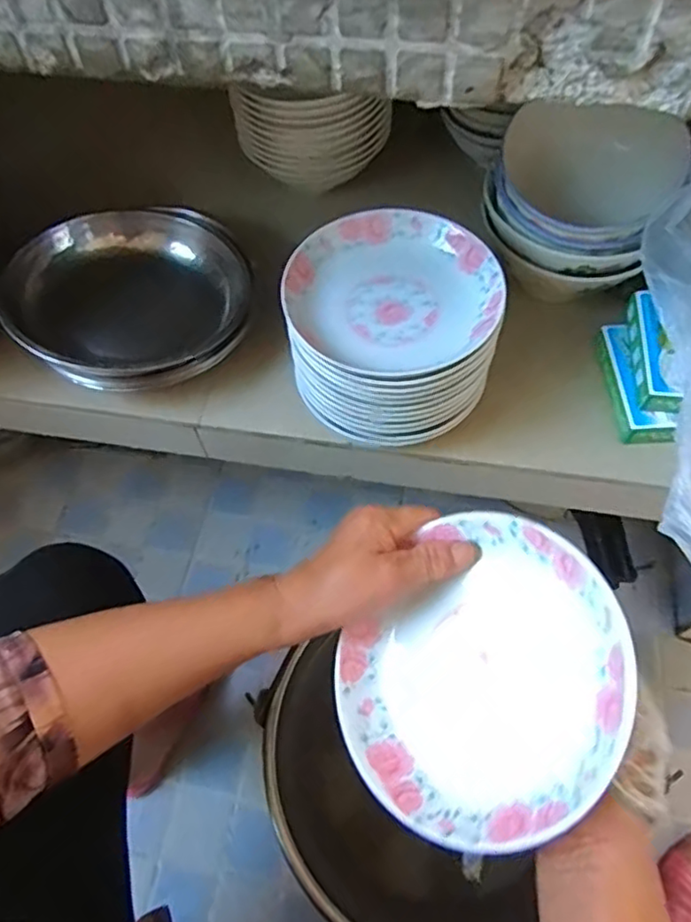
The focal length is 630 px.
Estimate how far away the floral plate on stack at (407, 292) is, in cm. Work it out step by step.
Endpoints: (281, 292), (506, 292)
True span ≈ 18.5 cm
Span in pixels = 506 - 281 = 225 px
Depth = focal length · true span / span in pixels = 630 · 18.5 / 225 = 51.8 cm
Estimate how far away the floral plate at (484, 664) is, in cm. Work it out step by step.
Endpoints: (484, 512), (484, 857)
True span ≈ 19.3 cm
Span in pixels = 857 - 512 = 345 px
Depth = focal length · true span / span in pixels = 630 · 19.3 / 345 = 35.2 cm
